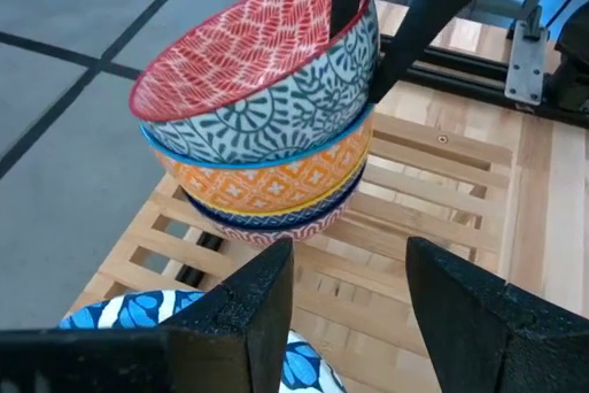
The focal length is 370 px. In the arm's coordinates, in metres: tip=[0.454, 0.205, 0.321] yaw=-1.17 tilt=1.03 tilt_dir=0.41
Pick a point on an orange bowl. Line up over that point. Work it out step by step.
Orange bowl: at (279, 180)
Where the gripper would land: (337, 373)
Gap right in the picture: about -0.025 m
Gap up in the picture: about 0.048 m
Picture right, in the arm's axes = (cos(yaw), sin(yaw)) = (cos(-1.17), sin(-1.17)) = (0.390, -0.921)
Picture up, in the arm's axes = (-sin(yaw), cos(yaw)) = (0.921, 0.390)
Move = gap right * picture right + gap up * picture up = -0.025 * (0.390, -0.921) + 0.048 * (0.921, 0.390) = (0.034, 0.042) m
Goal = tip + move = (0.454, 0.205) + (0.034, 0.042) = (0.488, 0.247) m
Length of the move = sqrt(0.034^2 + 0.042^2) = 0.054 m
Already lined up (within 0.02 m)? 0.054 >= 0.02, so no
